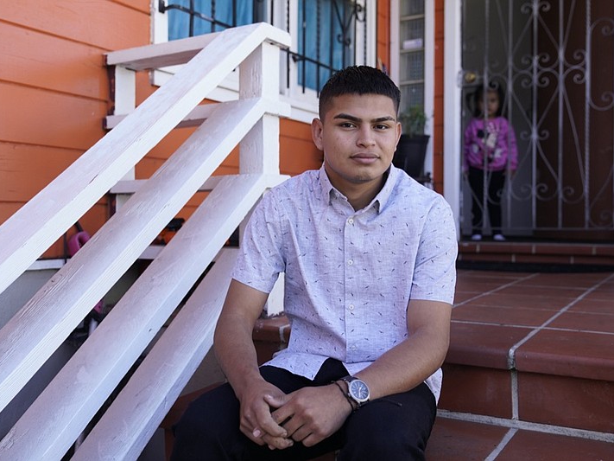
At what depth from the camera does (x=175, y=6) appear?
2.81 meters

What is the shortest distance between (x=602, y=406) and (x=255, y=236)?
950 millimetres

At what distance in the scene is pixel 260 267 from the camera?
154 centimetres

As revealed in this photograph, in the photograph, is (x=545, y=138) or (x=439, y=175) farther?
(x=545, y=138)

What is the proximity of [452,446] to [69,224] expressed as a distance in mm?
1042

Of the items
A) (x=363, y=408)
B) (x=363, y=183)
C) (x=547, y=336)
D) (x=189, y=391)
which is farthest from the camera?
(x=189, y=391)

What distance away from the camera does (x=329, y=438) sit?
53.4 inches

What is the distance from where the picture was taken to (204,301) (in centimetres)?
197

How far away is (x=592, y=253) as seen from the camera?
13.3ft

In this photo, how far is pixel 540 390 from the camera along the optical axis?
1.66m

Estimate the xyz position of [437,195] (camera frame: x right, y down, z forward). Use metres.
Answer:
(0.32, -0.09, 1.56)

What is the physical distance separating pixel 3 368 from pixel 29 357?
2.2 inches

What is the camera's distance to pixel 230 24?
3.39 metres

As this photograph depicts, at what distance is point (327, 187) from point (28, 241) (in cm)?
67

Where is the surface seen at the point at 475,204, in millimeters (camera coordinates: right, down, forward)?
(1463, -225, 5564)

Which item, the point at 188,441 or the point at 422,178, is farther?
the point at 422,178

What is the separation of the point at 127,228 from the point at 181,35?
1672 millimetres

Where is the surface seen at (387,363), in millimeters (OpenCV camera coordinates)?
(166, 276, 1324)

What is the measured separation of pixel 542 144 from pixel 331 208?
5.47 metres

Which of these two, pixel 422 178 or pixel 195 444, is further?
pixel 422 178

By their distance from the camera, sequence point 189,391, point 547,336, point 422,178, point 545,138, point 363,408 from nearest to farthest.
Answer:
point 363,408
point 547,336
point 189,391
point 422,178
point 545,138

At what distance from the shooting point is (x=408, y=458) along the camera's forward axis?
1.19 m

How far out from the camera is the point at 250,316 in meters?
1.52
